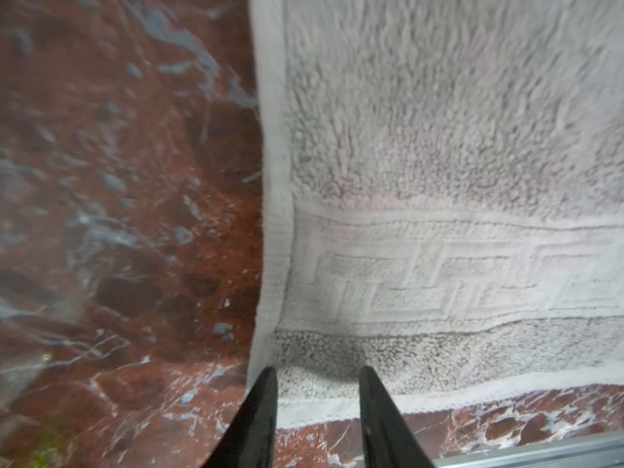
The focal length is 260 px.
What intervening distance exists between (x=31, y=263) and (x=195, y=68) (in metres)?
0.07

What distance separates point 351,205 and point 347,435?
4.86 inches

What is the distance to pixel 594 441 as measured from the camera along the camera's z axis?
20.7 centimetres

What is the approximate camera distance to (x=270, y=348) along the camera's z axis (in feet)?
0.34

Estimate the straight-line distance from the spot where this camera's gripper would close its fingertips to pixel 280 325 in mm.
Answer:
23

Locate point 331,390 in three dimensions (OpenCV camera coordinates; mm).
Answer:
(9, 66, 118)

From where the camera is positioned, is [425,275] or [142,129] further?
[425,275]

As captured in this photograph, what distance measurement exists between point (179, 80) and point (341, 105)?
4.2cm

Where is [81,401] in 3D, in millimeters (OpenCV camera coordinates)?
(-86, 59, 101)

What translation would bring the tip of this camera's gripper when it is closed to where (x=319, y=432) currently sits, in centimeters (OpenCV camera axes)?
(0.2, 4.4, 4.0)

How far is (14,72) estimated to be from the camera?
0.204 feet

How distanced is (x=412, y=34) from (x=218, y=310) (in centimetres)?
9.9

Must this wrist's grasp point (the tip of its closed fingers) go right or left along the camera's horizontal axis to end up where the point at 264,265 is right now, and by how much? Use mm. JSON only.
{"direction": "left", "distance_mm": 18}

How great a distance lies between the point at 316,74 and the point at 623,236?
0.12 meters

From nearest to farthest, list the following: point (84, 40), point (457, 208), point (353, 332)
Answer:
point (84, 40)
point (457, 208)
point (353, 332)

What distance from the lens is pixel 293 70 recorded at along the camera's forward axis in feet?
0.23

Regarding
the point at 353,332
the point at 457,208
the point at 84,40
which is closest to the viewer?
the point at 84,40

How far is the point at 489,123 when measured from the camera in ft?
0.24

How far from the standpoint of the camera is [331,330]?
0.344 feet

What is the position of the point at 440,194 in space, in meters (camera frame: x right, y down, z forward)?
(0.040, -0.011, 0.081)

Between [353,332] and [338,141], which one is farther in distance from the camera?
[353,332]

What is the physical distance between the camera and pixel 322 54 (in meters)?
0.07

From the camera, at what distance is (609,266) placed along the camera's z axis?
0.316 ft

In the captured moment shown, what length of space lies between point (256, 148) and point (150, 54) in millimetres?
32

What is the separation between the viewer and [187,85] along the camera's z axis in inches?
2.72

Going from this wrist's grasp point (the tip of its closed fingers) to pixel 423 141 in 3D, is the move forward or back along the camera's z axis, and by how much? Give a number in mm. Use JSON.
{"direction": "back", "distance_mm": 19}

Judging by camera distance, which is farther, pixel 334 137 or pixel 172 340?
pixel 172 340
